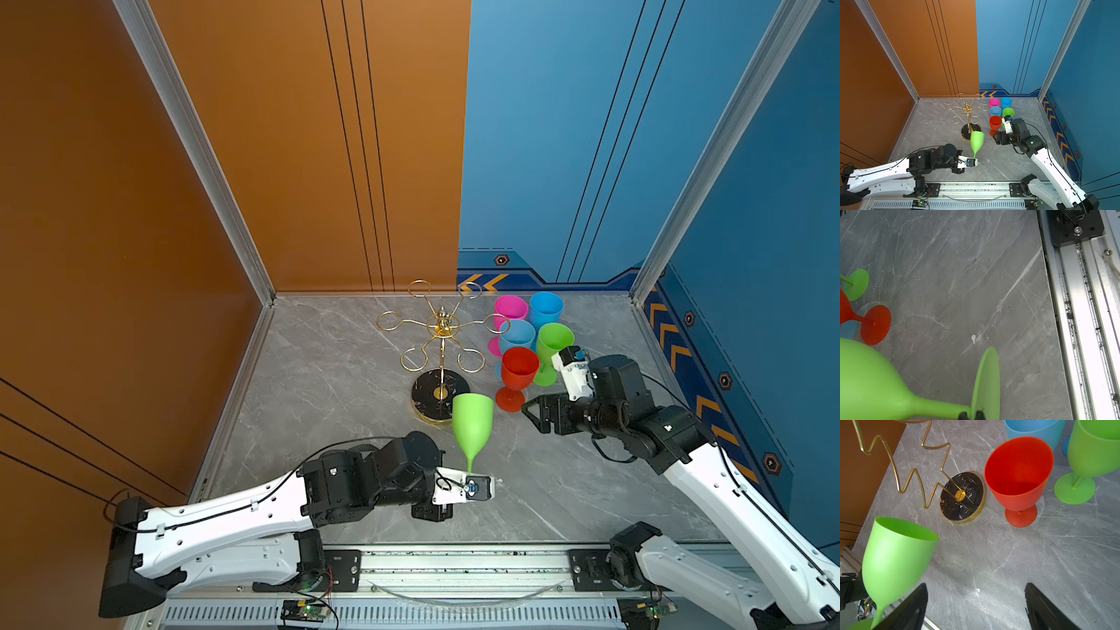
Operator: In this image, is the surface at (885, 219) over 1 m away from the camera? Yes or no?
Robot: No
Operator: Report the depth value at the surface at (1064, 261). Give it in m.
Robot: About 0.31 m
Operator: Let me know the depth of the surface at (1097, 336). Give it in m.
Robot: About 0.27 m
Operator: what depth is the surface at (1100, 298) at
Give it in m.
Robot: About 0.28 m
Operator: Say how far the surface at (885, 219) is from the surface at (1100, 298). Give it in m.
Robot: About 0.49 m
Operator: what depth is the surface at (915, 363) at
Give it in m.
Robot: About 0.35 m
Operator: Camera-wise, the surface at (1099, 372) or the surface at (943, 226), which is closer?
Robot: The surface at (1099, 372)
